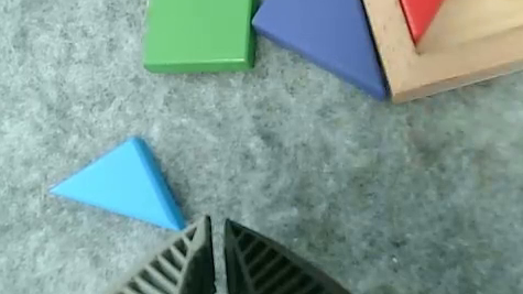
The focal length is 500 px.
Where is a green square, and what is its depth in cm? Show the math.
Position in the image: (199, 17)
Edge pixels: (145, 16), (251, 16)
Apparent size = 251 − 145 = 106 px
True size ≈ 3.6 cm
Depth = focal length × true size ÷ apparent size = 500 × 3.6 ÷ 106 = 17.0 cm
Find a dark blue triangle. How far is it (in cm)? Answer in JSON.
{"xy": [324, 3], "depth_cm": 15.5}
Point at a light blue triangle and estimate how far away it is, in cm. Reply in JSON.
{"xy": [121, 184], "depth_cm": 16.3}
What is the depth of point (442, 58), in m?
0.144
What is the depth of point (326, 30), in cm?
15.3
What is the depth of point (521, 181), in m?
0.143
